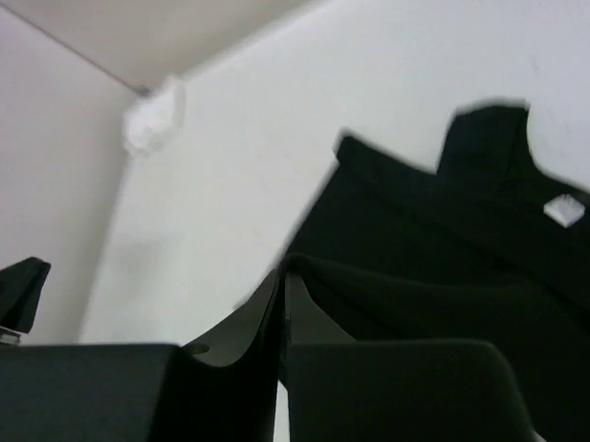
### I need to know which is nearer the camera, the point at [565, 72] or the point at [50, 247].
point at [565, 72]

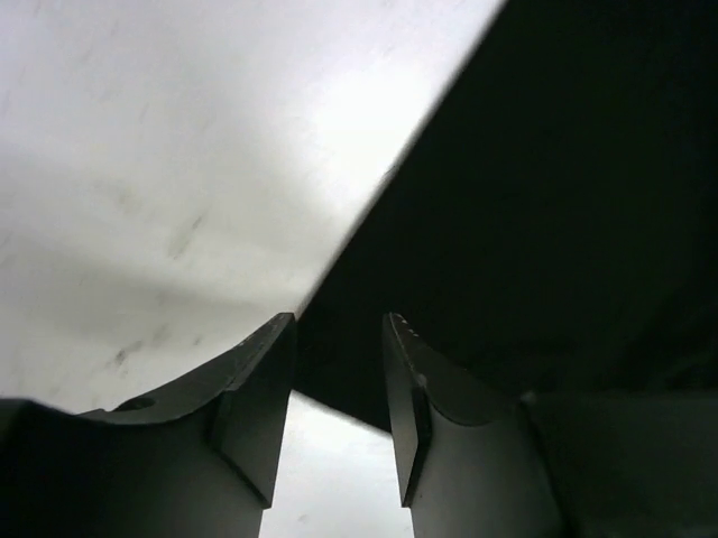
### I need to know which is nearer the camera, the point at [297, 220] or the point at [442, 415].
point at [442, 415]

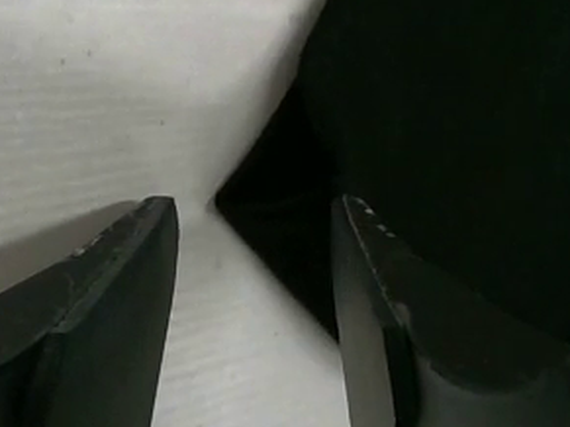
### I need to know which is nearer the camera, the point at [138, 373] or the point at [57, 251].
point at [138, 373]

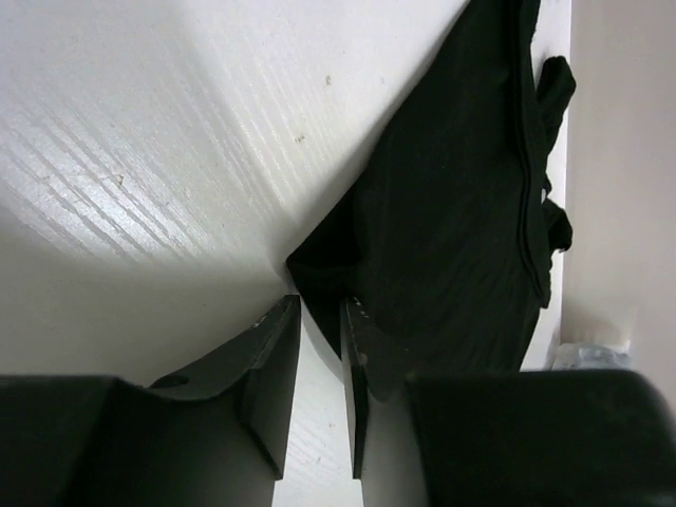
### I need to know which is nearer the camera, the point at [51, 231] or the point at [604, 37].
point at [51, 231]

